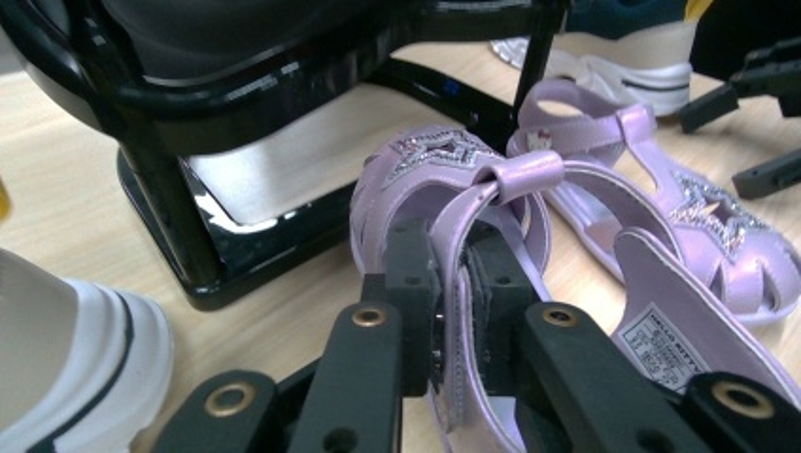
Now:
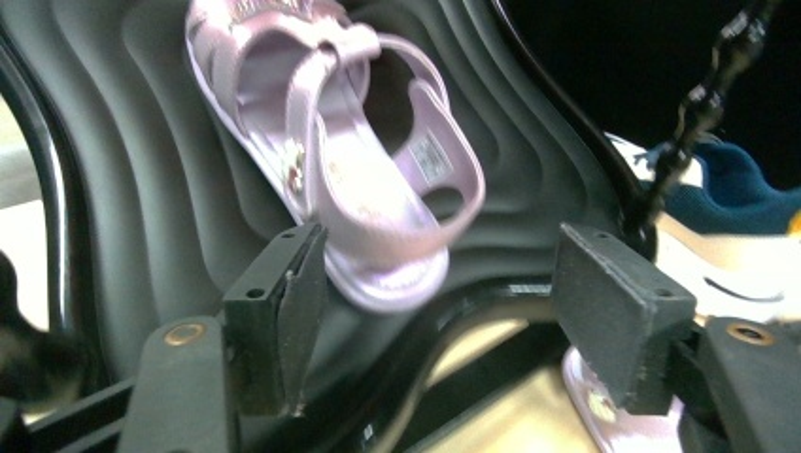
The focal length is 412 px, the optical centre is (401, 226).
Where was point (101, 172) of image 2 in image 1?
out of view
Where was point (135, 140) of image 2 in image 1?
out of view
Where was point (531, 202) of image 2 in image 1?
out of view
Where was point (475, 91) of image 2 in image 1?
out of view
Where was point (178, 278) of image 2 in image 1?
out of view
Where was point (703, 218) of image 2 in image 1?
[616, 22]
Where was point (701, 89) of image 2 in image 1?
out of view
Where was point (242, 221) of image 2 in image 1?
out of view
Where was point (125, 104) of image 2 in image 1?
out of view
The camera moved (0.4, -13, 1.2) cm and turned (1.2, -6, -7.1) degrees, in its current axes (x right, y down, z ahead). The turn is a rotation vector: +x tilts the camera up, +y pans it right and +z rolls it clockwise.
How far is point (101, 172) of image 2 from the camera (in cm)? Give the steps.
Same point in image 1: out of view, so can't triangulate
Estimated depth ≈ 16.6 cm
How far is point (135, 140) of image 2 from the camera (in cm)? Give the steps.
Same point in image 1: out of view, so can't triangulate
Estimated depth ≈ 17.6 cm
